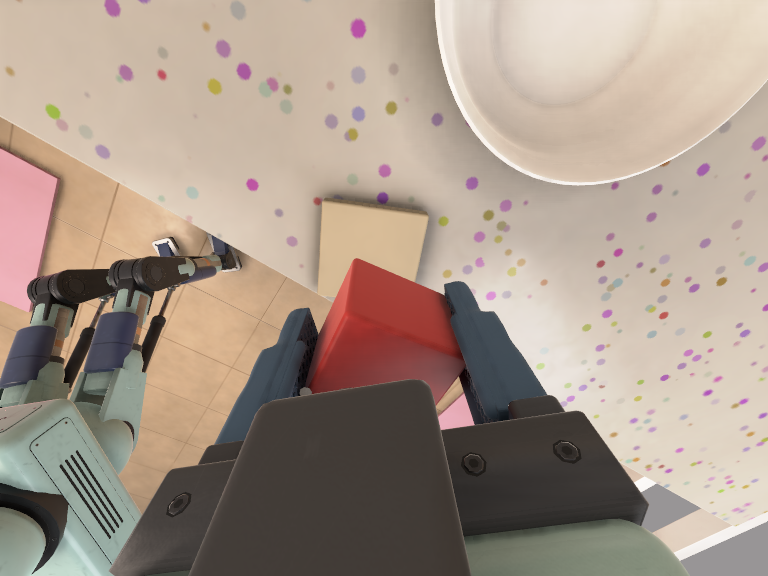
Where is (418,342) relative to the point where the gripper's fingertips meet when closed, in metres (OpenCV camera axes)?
(0.013, 0.003, -0.052)

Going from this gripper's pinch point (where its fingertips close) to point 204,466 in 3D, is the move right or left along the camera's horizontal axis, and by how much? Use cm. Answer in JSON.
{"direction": "left", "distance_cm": 4.0}

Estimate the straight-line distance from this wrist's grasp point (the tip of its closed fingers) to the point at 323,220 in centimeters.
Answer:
9.7

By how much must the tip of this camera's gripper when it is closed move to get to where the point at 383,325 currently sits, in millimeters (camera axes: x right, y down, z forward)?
(1, -3, -54)

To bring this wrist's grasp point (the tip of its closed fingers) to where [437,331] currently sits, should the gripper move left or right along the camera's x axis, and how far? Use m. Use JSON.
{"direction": "right", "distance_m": 0.021}

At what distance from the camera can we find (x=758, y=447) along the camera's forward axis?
1.202 ft

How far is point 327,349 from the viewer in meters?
0.11

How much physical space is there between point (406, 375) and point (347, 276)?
49mm

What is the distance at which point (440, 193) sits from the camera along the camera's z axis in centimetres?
22.5

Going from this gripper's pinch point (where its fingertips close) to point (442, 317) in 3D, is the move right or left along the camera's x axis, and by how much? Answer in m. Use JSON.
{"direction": "right", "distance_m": 0.025}

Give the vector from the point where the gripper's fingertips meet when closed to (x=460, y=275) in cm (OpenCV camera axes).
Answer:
(6.4, -2.6, 9.8)

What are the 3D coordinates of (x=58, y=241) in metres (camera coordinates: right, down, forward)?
(-1.144, -0.163, 1.105)

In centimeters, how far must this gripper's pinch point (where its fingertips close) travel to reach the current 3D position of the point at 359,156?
11.9

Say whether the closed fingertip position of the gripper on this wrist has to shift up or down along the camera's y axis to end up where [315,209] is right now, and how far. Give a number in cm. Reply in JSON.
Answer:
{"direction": "up", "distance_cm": 7.2}

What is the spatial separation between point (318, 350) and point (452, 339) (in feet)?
0.18

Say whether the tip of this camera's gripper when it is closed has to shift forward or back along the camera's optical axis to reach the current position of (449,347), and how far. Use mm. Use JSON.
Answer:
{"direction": "back", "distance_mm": 48}

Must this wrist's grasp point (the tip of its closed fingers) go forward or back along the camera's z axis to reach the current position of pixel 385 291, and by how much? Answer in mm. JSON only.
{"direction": "back", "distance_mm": 33}

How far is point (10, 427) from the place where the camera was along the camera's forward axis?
40.9 cm

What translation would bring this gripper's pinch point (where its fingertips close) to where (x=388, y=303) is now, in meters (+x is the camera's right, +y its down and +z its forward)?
(0.003, -0.010, -0.041)

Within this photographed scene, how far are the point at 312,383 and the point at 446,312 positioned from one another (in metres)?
0.06
